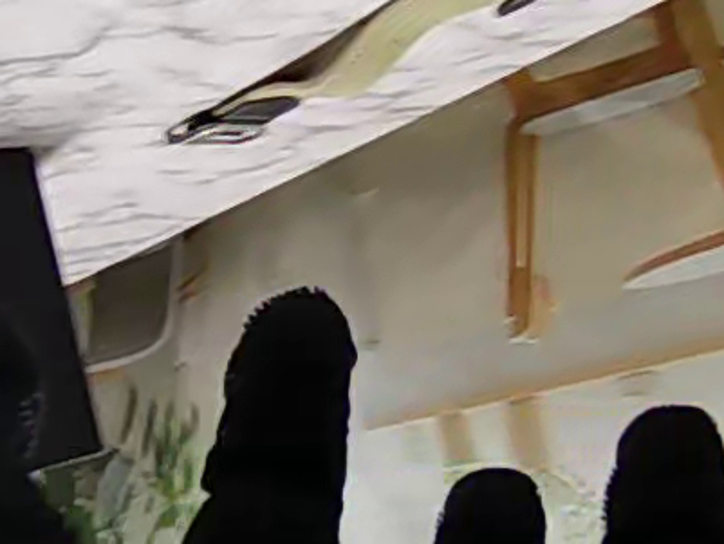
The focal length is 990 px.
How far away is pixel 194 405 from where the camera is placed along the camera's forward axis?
3.033 feet

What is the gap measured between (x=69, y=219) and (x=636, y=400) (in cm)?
37.7

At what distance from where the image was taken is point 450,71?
51.4cm

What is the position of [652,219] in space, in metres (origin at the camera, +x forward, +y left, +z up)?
(0.628, -0.189, 0.033)

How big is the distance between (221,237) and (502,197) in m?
0.283

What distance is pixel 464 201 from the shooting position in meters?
0.714

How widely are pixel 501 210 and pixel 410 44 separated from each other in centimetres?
28.5

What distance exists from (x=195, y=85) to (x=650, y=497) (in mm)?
344

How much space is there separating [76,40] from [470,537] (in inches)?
10.77

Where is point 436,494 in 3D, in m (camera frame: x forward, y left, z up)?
(0.708, -0.055, -0.161)

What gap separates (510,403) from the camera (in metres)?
0.679

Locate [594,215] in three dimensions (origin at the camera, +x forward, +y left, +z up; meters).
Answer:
(0.653, -0.157, 0.037)

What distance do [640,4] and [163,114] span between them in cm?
23.4

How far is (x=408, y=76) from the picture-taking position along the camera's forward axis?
503 mm

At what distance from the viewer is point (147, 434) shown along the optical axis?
980 millimetres

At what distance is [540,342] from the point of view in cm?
66.9

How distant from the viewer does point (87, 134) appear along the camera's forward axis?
474 millimetres

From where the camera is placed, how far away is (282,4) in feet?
1.225
